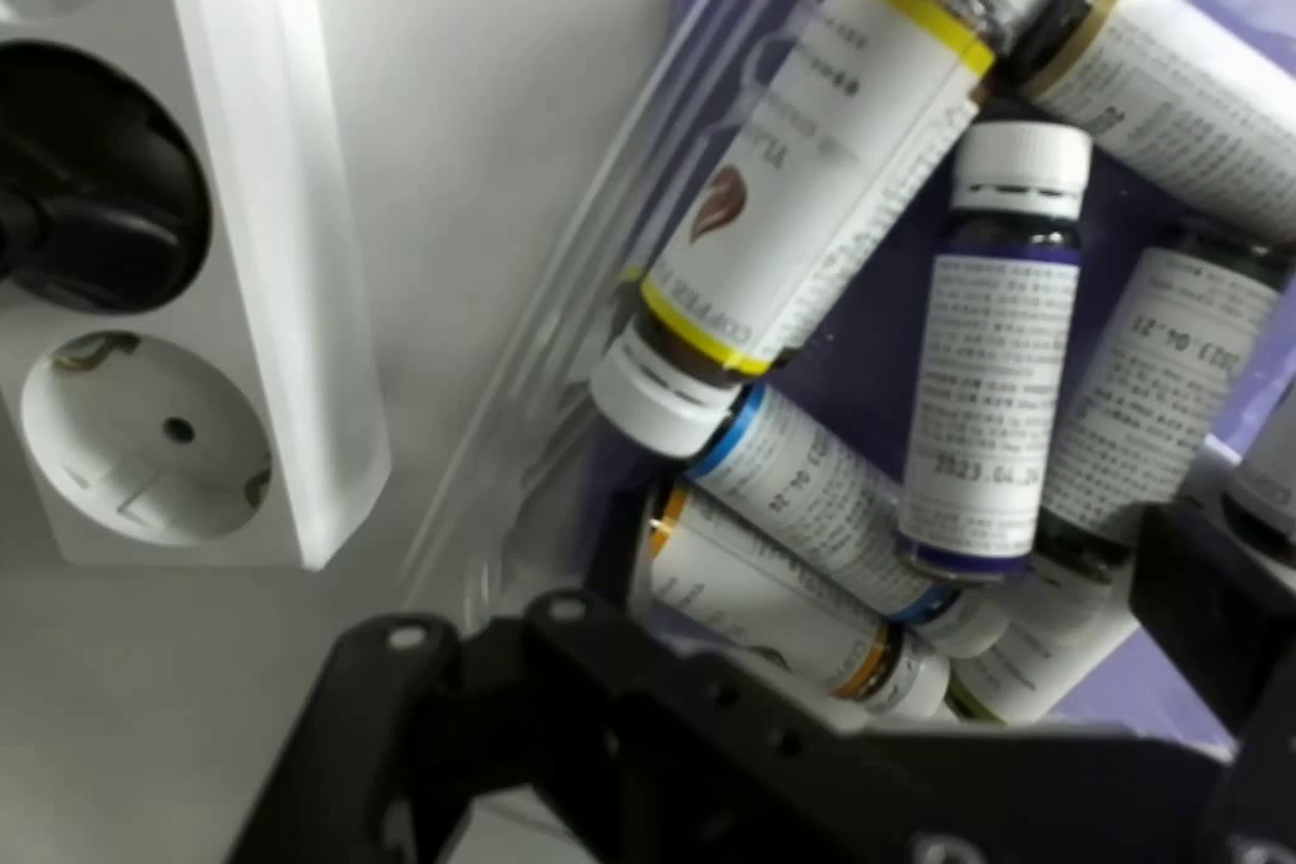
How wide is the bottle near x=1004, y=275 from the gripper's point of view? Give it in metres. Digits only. 0.023
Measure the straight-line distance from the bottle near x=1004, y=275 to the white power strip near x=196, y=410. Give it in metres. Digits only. 0.147
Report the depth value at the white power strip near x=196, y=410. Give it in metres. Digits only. 0.169
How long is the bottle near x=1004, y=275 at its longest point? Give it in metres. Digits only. 0.076
